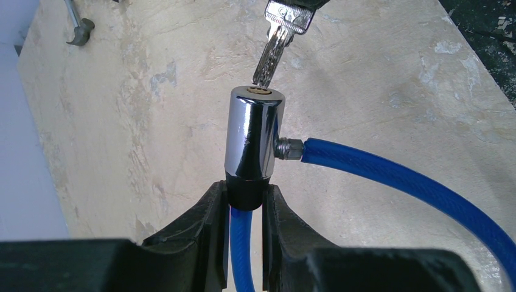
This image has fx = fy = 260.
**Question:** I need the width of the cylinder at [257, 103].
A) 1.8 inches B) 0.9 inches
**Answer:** B

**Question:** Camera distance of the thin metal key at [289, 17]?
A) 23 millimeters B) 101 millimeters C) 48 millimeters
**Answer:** B

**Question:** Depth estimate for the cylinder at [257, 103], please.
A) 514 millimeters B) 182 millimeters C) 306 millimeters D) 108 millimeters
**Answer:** D

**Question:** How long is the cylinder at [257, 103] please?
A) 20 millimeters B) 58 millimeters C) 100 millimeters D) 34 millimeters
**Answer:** B

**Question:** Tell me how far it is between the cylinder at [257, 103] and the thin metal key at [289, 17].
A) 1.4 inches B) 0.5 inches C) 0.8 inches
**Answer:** A

